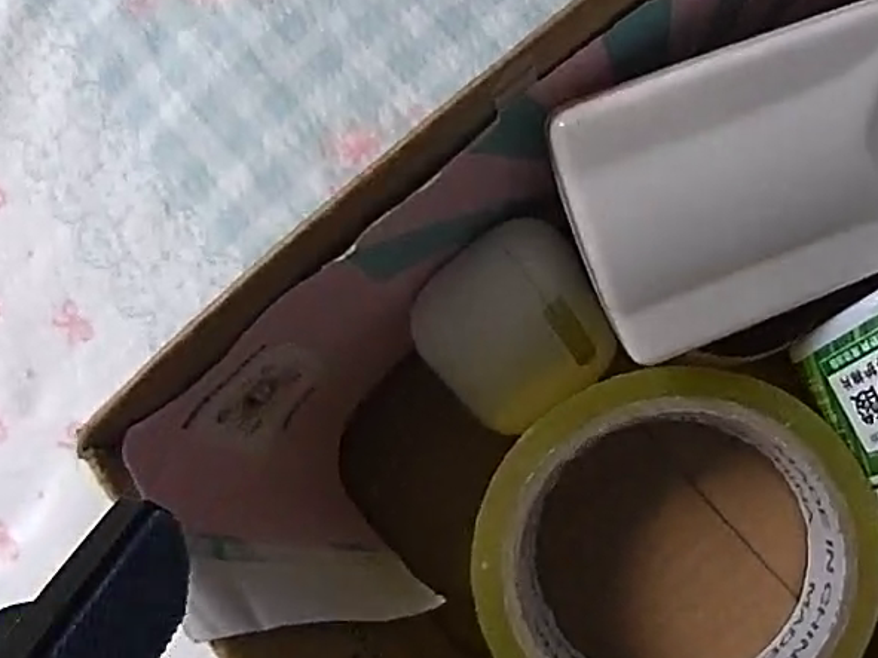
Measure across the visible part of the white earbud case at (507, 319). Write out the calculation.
Physical size ≈ 4.1 cm
Opposite edges: (461, 253), (565, 400)
Size in the image = √((565 - 461)² + (400 - 253)²) = 180 px
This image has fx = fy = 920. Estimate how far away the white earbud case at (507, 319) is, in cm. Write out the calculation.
Depth = focal length × physical size / size in the image = 920 × 4.1 / 180 = 21.0 cm
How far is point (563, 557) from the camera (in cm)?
23.4
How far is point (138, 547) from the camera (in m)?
0.093
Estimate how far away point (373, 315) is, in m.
0.197
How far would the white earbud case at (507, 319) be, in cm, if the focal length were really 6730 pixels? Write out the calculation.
Depth = focal length × physical size / size in the image = 6730 × 4.1 / 180 = 153.3 cm
